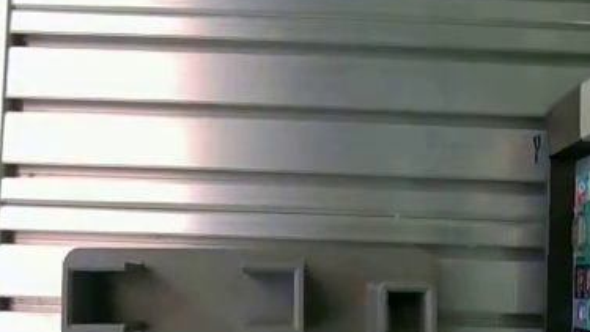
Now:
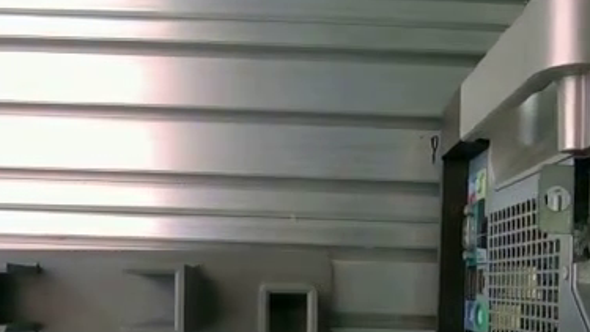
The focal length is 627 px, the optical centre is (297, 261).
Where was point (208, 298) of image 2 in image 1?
[317, 296]
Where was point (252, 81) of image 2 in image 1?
[355, 80]
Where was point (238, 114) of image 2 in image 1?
[341, 113]
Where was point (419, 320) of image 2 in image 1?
[521, 318]
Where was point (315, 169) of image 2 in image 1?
[418, 168]
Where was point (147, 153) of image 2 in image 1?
[250, 152]
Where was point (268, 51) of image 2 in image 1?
[370, 50]
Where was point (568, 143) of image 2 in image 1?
out of view
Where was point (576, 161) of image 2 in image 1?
out of view
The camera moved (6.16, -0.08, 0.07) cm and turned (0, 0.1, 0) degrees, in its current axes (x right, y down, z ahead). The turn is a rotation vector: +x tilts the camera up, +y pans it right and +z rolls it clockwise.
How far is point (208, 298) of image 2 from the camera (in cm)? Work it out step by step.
Match in image 1: (317, 296)
Lens distortion: small
With the camera's turn undone = (317, 296) rotated by (0, -0.1, 0) degrees = (316, 296)
Disparity in x = 316 - 208 = 108 px
Pixels from centre = 316 - 297 = 19 px
Depth = (focal length × move right - pixels from centre × move ahead) / disparity = (627 × 6.16 - 19 × 0.07) / 108 = (3862.32 - 1.33) / 108 = 3860.99 / 108 = 35.7 cm
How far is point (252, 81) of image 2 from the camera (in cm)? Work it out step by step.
Match in image 1: (355, 80)
Lens distortion: small
With the camera's turn undone = (355, 80) rotated by (0, -0.1, 0) degrees = (354, 80)
Disparity in x = 354 - 252 = 102 px
Pixels from centre = 354 - 297 = 57 px
Depth = (focal length × move right - pixels from centre × move ahead) / disparity = (627 × 6.16 - 57 × 0.07) / 102 = (3862.32 - 3.99) / 102 = 3858.33 / 102 = 37.8 cm
